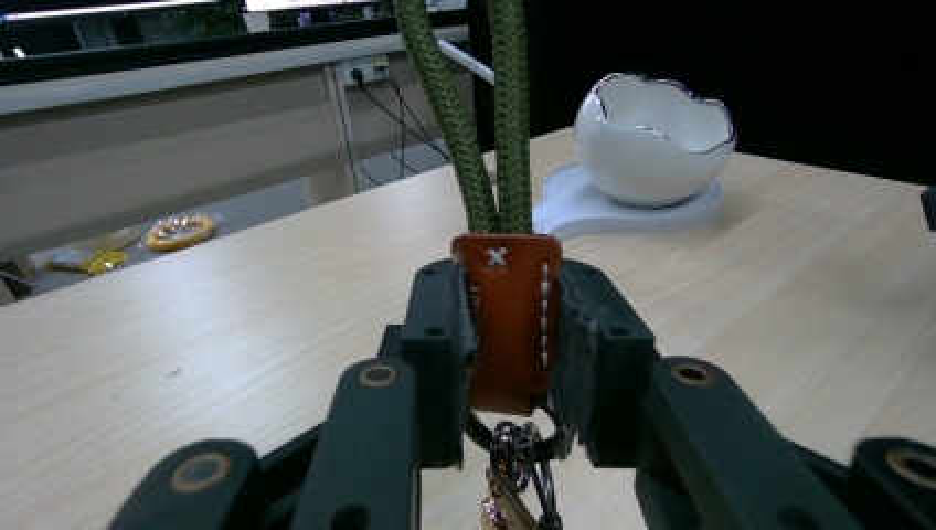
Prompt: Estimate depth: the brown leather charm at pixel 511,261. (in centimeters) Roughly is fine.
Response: about 10 cm

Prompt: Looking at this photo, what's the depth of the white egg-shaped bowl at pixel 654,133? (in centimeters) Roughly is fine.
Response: about 37 cm

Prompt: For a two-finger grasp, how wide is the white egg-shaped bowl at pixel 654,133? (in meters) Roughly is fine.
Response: about 0.12 m

